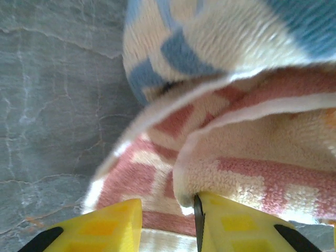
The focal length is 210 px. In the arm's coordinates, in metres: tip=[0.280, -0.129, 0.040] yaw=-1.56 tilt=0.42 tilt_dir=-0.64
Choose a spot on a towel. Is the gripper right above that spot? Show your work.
Towel: pixel (237, 157)
Spot straight below the gripper: (157, 183)
Offset right in the image ≈ 0.036 m
Offset up in the image ≈ 0.018 m
Image right, in the arm's axes = (cos(yaw), sin(yaw)) = (cos(-1.56), sin(-1.56)) = (0.011, -1.000)
Image up, in the arm's axes = (-sin(yaw), cos(yaw)) = (1.000, 0.011)
Move = offset right × image right + offset up × image up = 0.036 × (0.011, -1.000) + 0.018 × (1.000, 0.011) = (0.018, -0.036) m
Goal = tip + move = (0.280, -0.129) + (0.018, -0.036) = (0.298, -0.165) m
Distance to move = √(0.018² + (-0.036)²) = 0.040 m
Lined up (within 0.02 m)? 0.040 ≥ 0.02, so no
